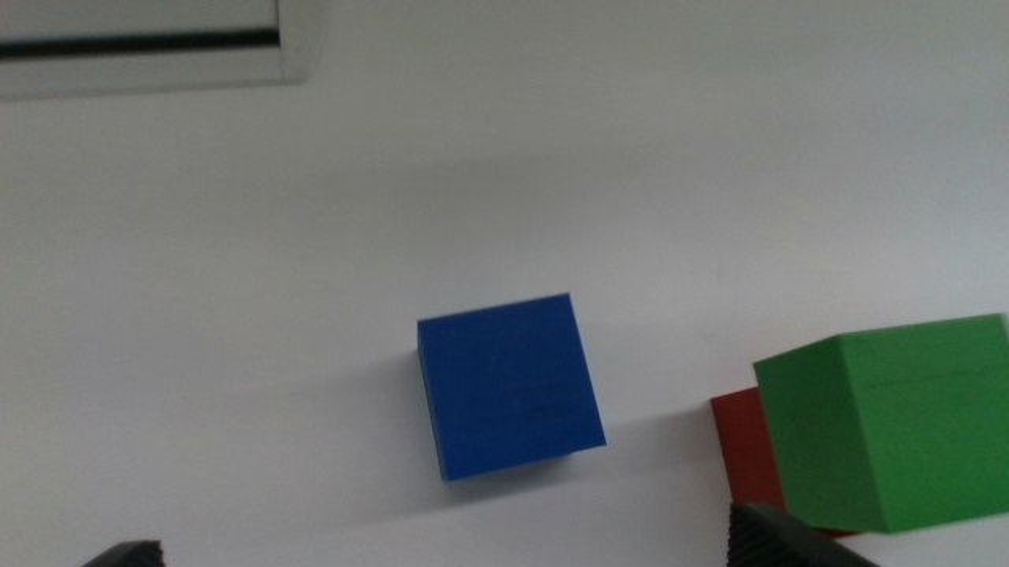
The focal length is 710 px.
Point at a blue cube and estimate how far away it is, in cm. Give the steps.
Pixel: (508, 391)
Edge pixels: (428, 403), (587, 371)
Span in the image = sqrt((587 - 428)^2 + (403 - 371)^2) = 162 px
True span ≈ 4.9 cm
Depth = focal length * true span / span in the image = 710 * 4.9 / 162 = 21.5 cm
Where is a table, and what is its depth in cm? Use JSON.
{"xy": [237, 284], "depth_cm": 27.2}
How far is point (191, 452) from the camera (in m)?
0.26
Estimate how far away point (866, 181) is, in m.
0.28
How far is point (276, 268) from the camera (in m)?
0.27
